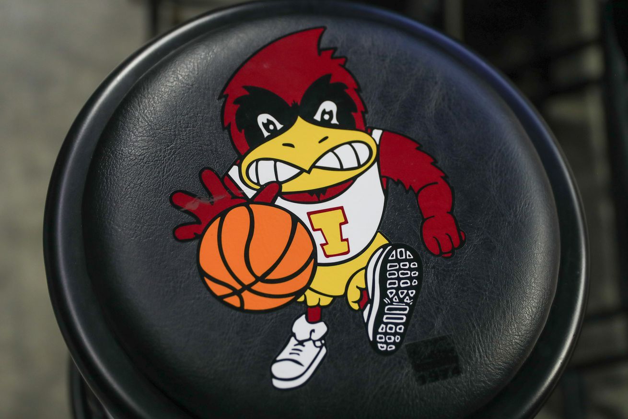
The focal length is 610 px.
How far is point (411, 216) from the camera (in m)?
0.409
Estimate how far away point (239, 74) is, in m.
0.427
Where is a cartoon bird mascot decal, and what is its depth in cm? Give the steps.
Position in the image: (313, 204)
Edges: (278, 40), (323, 357)
Apparent size = sqrt((323 - 278)**2 + (357 - 40)**2) = 320 px
Real size ~ 21.0 cm
Distance from the camera = focal length * real size / apparent size = 610 * 21.0 / 320 = 40.0 cm
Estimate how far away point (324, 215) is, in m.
0.402
